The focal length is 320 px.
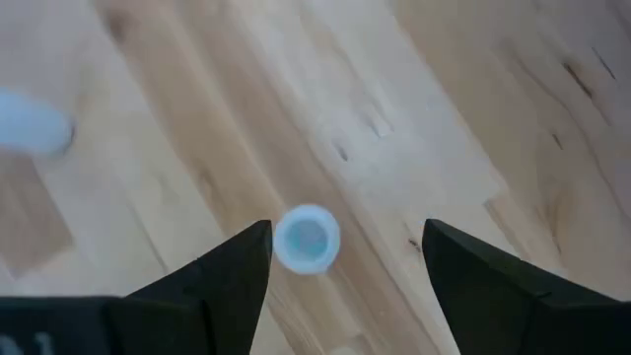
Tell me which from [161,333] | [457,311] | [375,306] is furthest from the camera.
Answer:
[375,306]

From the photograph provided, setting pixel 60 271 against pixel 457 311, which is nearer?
pixel 457 311

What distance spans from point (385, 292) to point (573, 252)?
12.5 centimetres

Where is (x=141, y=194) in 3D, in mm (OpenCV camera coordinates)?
(-120, 10, 213)

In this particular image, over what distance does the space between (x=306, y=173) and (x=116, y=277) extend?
143 millimetres

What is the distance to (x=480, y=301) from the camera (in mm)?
74

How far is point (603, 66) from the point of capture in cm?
21.5

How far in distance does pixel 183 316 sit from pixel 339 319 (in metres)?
0.172

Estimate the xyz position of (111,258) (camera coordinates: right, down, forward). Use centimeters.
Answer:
(-13.9, 5.2, 21.0)

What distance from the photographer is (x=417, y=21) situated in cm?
21.8

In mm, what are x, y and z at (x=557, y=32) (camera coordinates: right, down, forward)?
(162, -101, 217)

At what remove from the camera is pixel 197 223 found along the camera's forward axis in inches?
8.31

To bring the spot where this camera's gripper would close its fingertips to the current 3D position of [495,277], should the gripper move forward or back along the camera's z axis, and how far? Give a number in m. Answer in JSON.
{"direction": "back", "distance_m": 0.041}

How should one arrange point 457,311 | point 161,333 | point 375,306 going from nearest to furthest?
point 161,333 < point 457,311 < point 375,306

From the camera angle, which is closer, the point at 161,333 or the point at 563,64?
the point at 161,333

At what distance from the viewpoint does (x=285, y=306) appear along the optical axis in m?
0.207

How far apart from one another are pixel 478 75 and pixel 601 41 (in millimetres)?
88

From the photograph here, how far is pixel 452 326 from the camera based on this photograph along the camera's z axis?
88mm

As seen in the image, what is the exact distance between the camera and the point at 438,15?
21.8 cm

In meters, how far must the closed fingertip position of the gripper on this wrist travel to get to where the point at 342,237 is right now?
0.102

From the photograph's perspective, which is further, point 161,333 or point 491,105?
point 491,105

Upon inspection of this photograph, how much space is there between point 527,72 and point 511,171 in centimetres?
6.9

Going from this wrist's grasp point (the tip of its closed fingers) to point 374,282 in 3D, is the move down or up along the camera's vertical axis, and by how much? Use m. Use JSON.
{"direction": "down", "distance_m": 0.048}

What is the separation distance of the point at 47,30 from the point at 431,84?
0.270 meters

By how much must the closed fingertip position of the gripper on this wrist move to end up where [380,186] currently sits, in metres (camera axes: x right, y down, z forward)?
(0.029, -0.014, 0.102)

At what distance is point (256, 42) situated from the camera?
8.63 inches

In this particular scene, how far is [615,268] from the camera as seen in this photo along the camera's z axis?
0.675ft
